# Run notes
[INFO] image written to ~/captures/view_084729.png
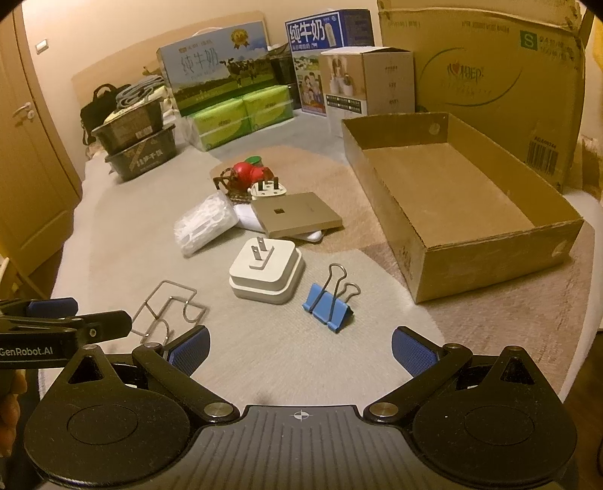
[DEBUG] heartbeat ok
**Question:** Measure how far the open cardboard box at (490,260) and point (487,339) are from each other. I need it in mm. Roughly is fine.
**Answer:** 69 mm

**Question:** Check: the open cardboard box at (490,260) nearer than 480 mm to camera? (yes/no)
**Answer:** Yes

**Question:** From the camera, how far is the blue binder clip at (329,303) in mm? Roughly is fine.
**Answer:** 238 mm

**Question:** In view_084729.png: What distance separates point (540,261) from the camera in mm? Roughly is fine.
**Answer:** 215 mm

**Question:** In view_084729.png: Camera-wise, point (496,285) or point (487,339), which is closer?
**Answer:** Point (487,339)

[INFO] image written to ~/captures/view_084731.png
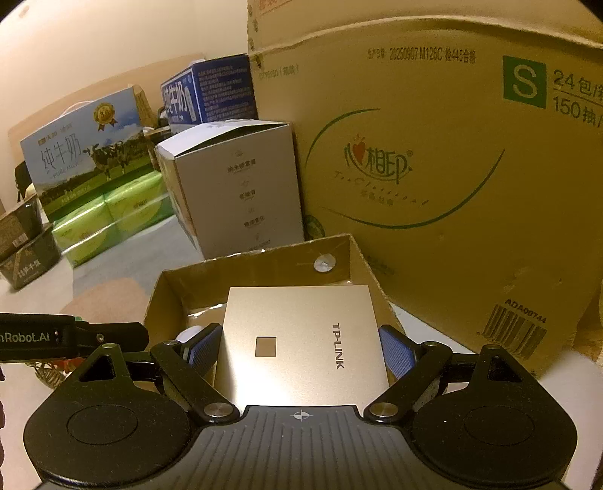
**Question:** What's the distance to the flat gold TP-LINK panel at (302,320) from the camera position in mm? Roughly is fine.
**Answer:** 138 mm

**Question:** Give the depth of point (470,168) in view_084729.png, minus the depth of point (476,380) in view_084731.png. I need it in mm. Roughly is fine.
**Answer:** 325 mm

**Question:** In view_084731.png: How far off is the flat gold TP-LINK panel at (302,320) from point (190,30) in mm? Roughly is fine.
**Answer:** 1999 mm

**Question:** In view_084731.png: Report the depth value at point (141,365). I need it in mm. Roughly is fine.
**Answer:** 78 mm

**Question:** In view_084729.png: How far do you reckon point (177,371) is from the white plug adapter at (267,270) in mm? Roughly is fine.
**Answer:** 191 mm

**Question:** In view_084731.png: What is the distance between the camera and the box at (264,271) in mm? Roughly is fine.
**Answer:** 305 mm

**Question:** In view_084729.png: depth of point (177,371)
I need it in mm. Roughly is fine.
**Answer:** 72 mm

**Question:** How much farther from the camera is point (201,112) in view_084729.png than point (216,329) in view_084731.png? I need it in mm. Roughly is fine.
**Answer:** 450 mm

